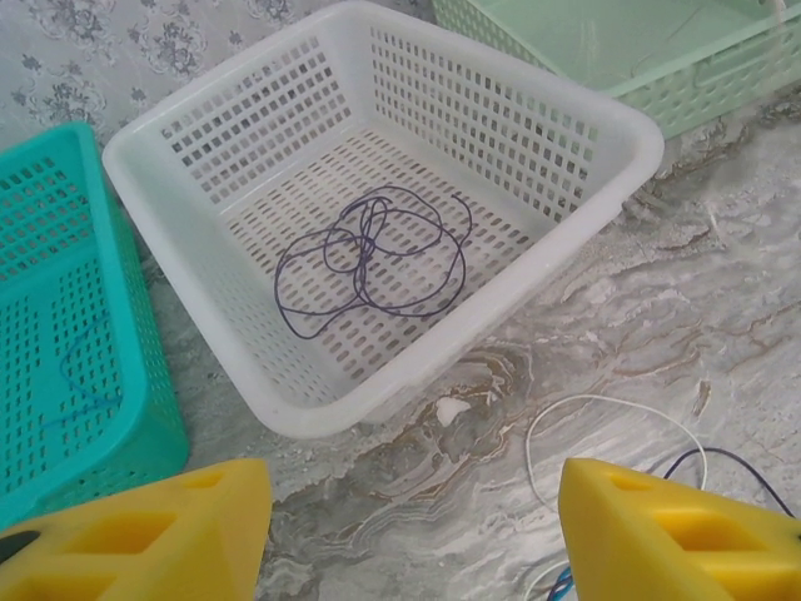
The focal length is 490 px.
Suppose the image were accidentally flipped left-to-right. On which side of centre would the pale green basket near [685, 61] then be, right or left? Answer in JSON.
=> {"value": "left"}
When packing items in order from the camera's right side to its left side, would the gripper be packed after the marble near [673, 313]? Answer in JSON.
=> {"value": "yes"}
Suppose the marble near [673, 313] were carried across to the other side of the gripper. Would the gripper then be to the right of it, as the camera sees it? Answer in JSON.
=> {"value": "yes"}
